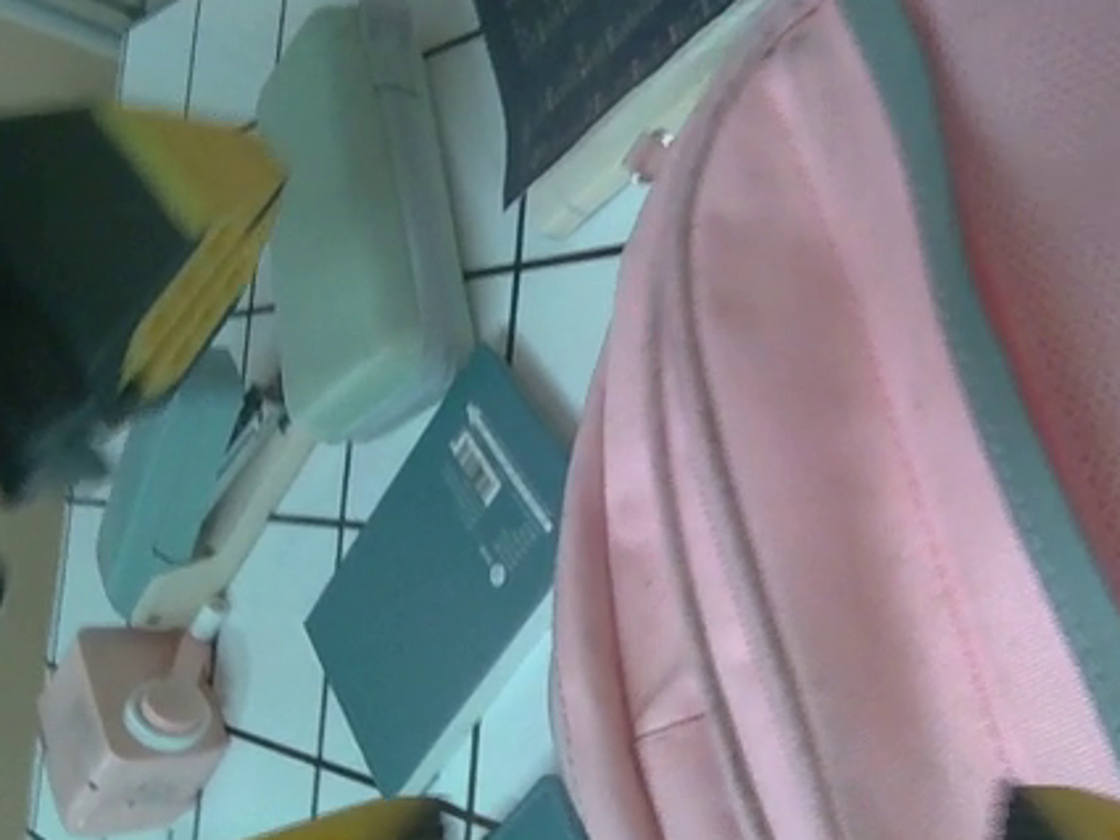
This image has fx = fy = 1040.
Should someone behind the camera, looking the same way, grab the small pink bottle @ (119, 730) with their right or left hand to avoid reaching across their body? Left.
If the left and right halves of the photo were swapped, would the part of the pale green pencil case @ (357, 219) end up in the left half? No.
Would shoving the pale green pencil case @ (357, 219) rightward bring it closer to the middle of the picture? Yes.
